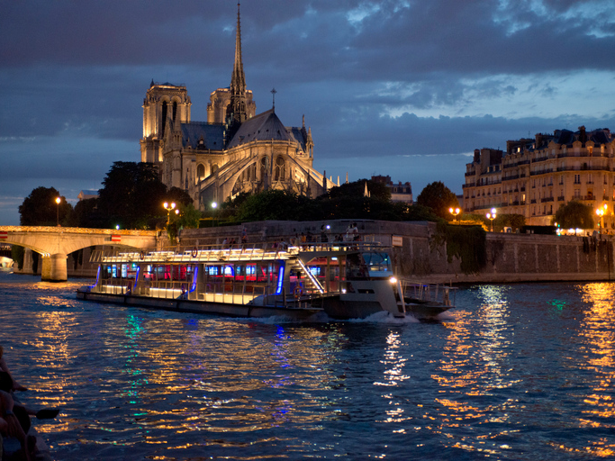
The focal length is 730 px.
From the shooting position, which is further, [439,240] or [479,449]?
[439,240]

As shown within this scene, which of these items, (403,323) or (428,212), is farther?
(428,212)

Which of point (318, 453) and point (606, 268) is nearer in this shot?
point (318, 453)

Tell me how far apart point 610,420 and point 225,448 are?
7.19 meters

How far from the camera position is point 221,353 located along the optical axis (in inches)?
828

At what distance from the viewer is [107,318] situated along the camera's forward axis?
106 feet

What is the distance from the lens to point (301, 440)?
39.1 ft

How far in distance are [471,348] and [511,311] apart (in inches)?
565

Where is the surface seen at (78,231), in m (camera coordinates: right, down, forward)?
(-20.91, 0.13, 66.48)

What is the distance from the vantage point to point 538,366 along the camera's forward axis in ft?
63.6

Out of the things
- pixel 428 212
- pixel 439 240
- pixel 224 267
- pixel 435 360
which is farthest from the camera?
pixel 428 212

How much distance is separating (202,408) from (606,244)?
67723 millimetres

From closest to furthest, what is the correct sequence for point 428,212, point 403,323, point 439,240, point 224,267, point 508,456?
point 508,456 < point 403,323 < point 224,267 < point 439,240 < point 428,212

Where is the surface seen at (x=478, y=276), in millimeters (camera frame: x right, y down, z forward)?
(14738, 3996, 62352)

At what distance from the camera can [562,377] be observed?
1751 centimetres

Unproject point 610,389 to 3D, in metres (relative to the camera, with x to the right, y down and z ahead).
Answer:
(6.77, 3.55, 16.13)

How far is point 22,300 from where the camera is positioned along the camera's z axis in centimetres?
4282

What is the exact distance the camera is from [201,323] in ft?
97.4

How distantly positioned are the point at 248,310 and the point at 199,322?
2.31 meters

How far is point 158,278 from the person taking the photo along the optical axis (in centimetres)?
4000

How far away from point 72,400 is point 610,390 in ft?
37.8

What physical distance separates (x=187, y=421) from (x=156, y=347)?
9.94 metres

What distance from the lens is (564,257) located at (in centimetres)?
7011
